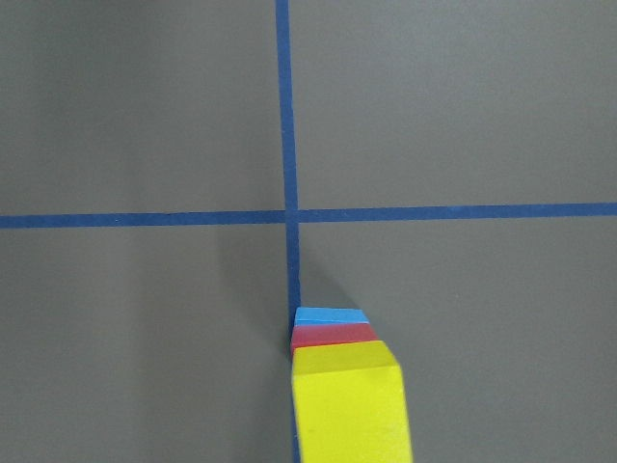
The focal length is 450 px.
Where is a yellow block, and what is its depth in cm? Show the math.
Pixel: (350, 405)
Edges: (295, 410), (405, 400)
Size in the image = √((405 - 295)² + (410 - 400)²) = 110 px
Physical size ≈ 5.0 cm
Depth = focal length × physical size / size in the image = 450 × 5.0 / 110 = 20.5 cm
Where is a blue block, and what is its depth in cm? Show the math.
Pixel: (307, 315)
Edges: (295, 316), (365, 316)
Size in the image = 365 - 295 = 70 px
Physical size ≈ 5.2 cm
Depth = focal length × physical size / size in the image = 450 × 5.2 / 70 = 33.4 cm
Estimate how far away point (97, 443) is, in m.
0.353
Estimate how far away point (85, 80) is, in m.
0.348
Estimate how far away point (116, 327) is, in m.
0.351
